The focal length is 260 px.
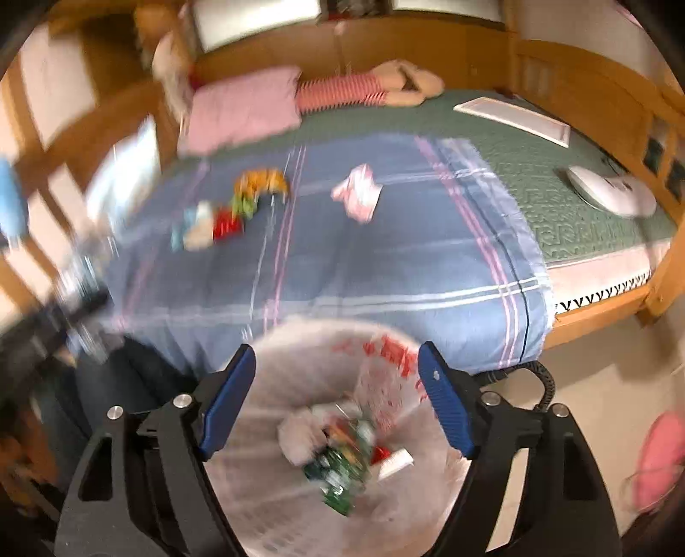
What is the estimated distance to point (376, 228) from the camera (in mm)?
434

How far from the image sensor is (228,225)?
0.467 metres

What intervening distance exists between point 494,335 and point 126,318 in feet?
2.075

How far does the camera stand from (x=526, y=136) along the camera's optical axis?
0.653 meters

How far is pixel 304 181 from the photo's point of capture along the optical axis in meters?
0.577

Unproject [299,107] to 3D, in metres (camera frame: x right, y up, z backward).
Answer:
(-0.174, 0.757, -0.985)

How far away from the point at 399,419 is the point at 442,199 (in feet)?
1.269

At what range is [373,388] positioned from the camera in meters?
0.307

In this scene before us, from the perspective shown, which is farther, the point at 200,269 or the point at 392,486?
the point at 200,269

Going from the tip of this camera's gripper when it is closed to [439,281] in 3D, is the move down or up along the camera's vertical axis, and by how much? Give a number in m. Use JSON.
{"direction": "up", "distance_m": 0.032}

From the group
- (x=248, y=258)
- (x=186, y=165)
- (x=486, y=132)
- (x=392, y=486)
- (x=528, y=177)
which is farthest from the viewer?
(x=186, y=165)

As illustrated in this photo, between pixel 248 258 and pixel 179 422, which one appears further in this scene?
pixel 248 258

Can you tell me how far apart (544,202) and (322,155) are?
0.568 meters

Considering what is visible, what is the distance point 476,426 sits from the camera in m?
0.063

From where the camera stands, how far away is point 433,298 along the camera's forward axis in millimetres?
334

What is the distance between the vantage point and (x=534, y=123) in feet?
2.413

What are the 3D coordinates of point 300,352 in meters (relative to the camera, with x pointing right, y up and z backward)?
(-0.044, -0.084, -0.290)

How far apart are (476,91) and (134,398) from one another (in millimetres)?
1839

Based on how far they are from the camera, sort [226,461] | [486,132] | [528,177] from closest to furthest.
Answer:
[226,461] → [528,177] → [486,132]

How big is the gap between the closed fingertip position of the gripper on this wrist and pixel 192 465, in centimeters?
9.2

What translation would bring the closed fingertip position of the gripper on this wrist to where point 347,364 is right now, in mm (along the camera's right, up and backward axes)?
(9, -67, -175)

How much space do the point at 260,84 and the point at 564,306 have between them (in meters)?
1.294

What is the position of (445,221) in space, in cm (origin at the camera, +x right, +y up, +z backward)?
(18.2, 9.7, -42.0)

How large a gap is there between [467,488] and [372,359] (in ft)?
0.783

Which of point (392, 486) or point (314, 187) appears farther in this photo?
point (314, 187)

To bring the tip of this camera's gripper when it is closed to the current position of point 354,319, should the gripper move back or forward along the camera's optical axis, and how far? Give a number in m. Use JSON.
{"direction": "forward", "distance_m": 0.205}

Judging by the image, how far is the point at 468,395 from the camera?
0.075m
